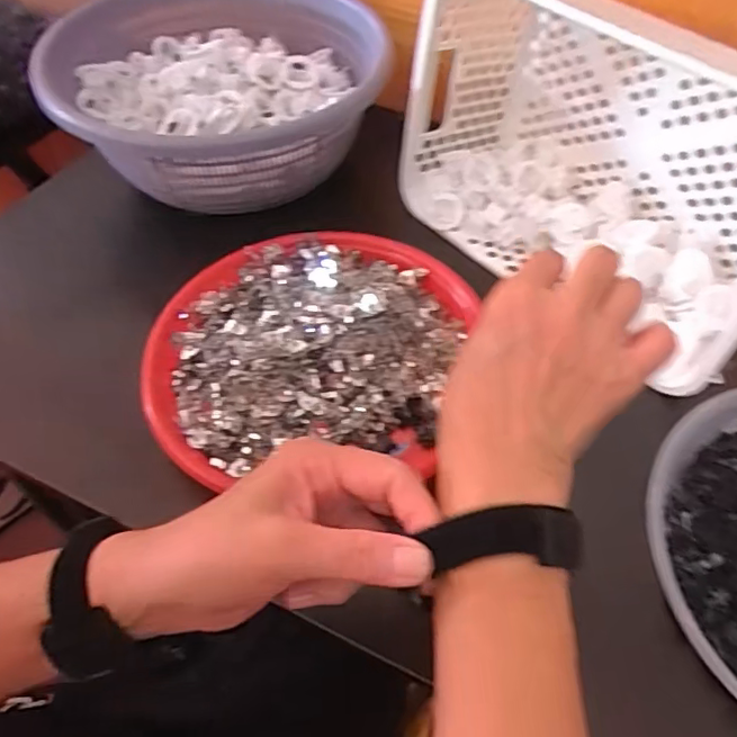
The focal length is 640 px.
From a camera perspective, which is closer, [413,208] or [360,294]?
[360,294]

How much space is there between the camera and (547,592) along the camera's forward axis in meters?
0.246

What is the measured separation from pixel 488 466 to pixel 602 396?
0.189 ft

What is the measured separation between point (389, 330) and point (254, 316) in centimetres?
10.1

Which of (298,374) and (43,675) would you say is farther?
(298,374)

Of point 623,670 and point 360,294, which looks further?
point 360,294

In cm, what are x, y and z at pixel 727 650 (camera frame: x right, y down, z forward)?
(19.3, 15.2, 33.9)

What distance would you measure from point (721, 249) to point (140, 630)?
47.2 centimetres

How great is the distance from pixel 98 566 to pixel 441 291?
0.314 meters

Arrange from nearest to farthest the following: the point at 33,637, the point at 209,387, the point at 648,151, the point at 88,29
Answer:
the point at 33,637 → the point at 209,387 → the point at 648,151 → the point at 88,29

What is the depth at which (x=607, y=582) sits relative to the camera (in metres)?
0.407

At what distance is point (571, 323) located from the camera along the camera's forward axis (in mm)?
274

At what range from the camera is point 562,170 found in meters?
0.556

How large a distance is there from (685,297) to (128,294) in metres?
0.447

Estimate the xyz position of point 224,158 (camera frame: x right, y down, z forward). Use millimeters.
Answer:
(-106, -155, 480)

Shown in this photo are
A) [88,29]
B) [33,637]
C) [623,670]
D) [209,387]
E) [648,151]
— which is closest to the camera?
[33,637]

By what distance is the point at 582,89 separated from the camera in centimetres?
52.1

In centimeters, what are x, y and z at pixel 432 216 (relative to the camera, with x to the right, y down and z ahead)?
(5.7, -13.5, 56.8)

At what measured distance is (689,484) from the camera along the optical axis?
0.409 m

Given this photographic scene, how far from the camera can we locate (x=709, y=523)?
15.19 inches

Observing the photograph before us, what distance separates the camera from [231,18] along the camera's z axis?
0.619 meters

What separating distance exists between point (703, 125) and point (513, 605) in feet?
1.308

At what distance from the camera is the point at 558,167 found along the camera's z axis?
55.7 centimetres
